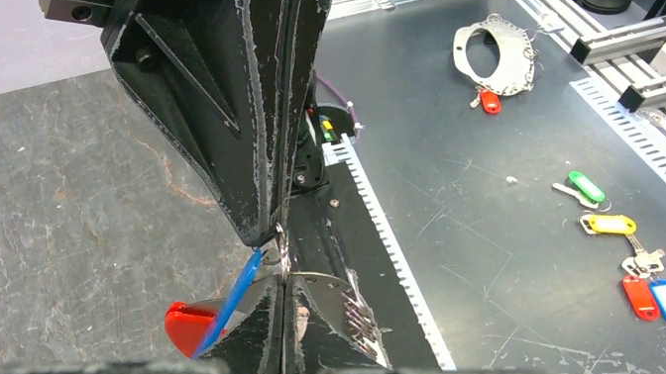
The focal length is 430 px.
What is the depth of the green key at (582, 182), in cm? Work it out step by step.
Actual span ≈ 4.9 cm
Edge pixels: (571, 171), (601, 201)
Apparent span = √((601 - 571)² + (201 - 171)²) = 42 px
Depth = focal length × actual span / apparent span = 430 × 4.9 / 42 = 50.2 cm
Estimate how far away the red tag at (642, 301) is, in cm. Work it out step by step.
Actual span ≈ 4.7 cm
Edge pixels: (631, 276), (651, 320)
Apparent span = √((651 - 631)² + (320 - 276)²) = 48 px
Depth = focal length × actual span / apparent span = 430 × 4.7 / 48 = 42.1 cm
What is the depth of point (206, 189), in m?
0.561
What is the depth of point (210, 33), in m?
0.127
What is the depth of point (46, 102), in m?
0.685
